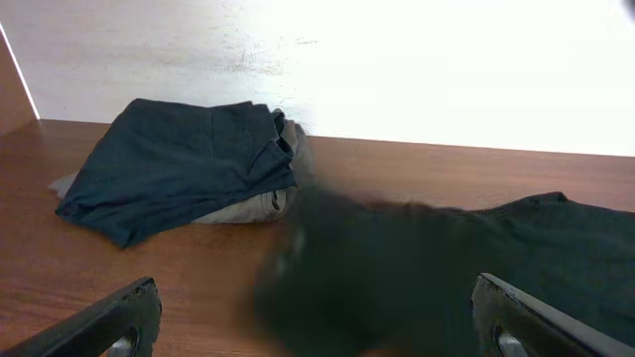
end effector tip to the dark garment at column 367, row 287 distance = 9.1 in
fingers to the navy garment at column 184, row 159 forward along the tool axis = 11.8 in
the grey garment at column 261, row 208 sideways correction = left: 2.6 in
the grey garment at column 261, row 208 distance along gripper axis = 9.7 in
the navy garment at column 184, row 159 side-to-side offset from the gripper axis = left: 6.6 in
